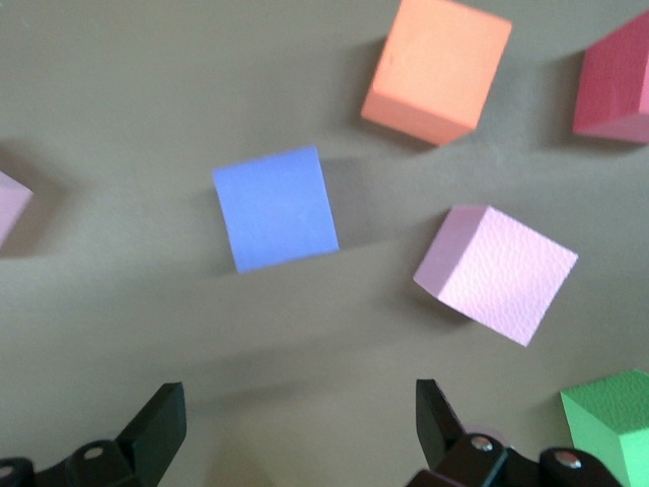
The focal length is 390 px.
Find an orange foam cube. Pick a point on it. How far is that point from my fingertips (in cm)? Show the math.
Where the fingertips would meet: at (301, 388), depth: about 16.4 cm
Orange foam cube: at (444, 45), depth: about 21.4 cm
Ahead = object depth - fingertip depth = 21.4 - 16.4 = 5.0 cm
Right of the fingertips: about 7.5 cm
Down from the fingertips: about -16.9 cm
Total distance = sqrt(ahead^2 + right^2 + down^2) = sqrt(5.0^2 + 7.5^2 + (-16.9)^2) = 19.2 cm
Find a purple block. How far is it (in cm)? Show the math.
Location: (488, 266)
Edges: (436, 237), (550, 301)
Apparent span = sqrt((550 - 436)^2 + (301 - 237)^2) = 131 px
Actual span: about 8.0 cm
Distance = focal length * actual span / apparent span = 390 * 8.0 / 131 = 23.8 cm
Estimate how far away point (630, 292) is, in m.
0.287
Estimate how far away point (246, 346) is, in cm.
28.6
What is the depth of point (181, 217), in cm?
27.9
